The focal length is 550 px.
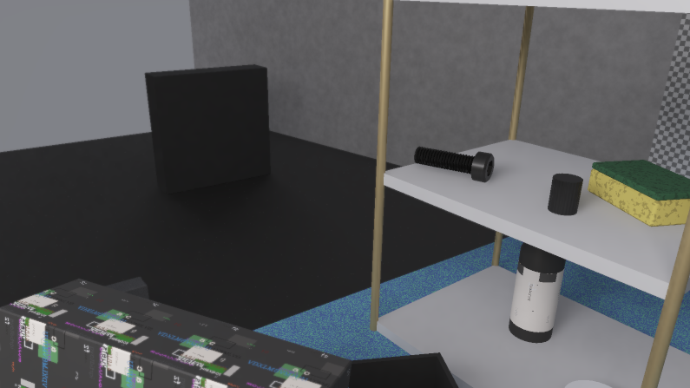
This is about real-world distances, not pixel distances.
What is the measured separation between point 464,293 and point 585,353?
166 millimetres

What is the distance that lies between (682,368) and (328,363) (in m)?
0.485

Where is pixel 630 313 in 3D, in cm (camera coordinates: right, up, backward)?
(37.3, -15.7, -71.9)

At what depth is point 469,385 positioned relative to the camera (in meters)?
0.564

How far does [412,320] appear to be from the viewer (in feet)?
2.199

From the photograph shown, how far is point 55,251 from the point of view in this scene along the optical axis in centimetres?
261.5

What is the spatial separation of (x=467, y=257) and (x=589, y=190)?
32.9cm

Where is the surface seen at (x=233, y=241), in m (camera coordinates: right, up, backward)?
(-0.565, -0.241, -2.749)

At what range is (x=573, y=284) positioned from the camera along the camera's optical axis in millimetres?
788

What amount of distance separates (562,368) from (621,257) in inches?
8.72

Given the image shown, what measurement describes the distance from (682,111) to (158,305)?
1142 mm

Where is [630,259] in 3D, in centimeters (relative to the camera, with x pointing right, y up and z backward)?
(21.7, -5.0, -41.8)

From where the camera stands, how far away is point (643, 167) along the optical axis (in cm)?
53.5

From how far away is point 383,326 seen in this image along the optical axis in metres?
0.659

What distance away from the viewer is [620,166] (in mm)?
536

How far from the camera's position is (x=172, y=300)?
7.304ft

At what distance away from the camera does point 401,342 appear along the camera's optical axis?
638 millimetres
